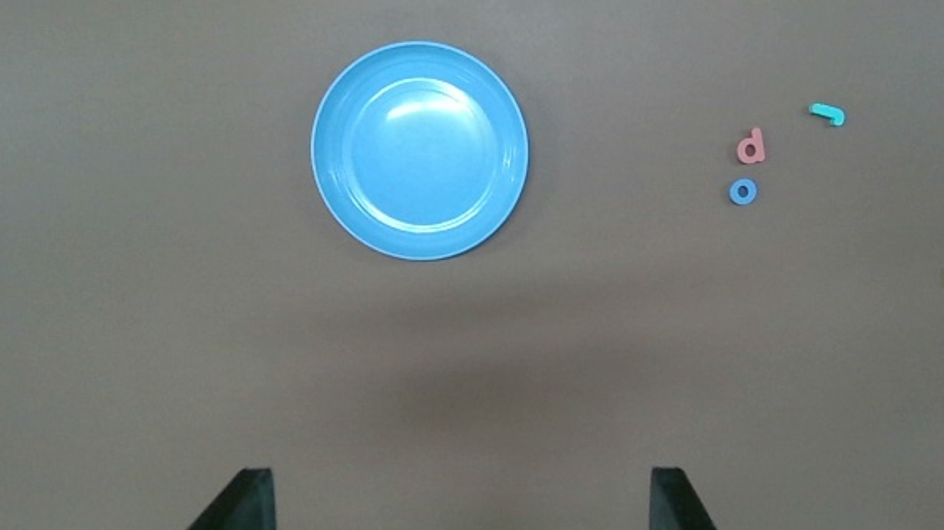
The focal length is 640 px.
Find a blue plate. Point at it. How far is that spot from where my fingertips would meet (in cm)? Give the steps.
Where the fingertips would meet: at (465, 482), depth ≈ 16.4 cm
Blue plate: at (418, 142), depth ≈ 59.8 cm
Forward = object depth − fingertip depth = 59.8 − 16.4 = 43.4 cm
Right of the fingertips ≈ -7.1 cm
Down from the fingertips ≈ -15.5 cm
Straight-line distance = √(forward² + right² + down²) = √(43.4² + (-7.1)² + (-15.5)²) = 46.6 cm
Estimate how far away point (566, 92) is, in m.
0.599
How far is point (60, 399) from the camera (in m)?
0.644
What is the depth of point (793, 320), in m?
0.631
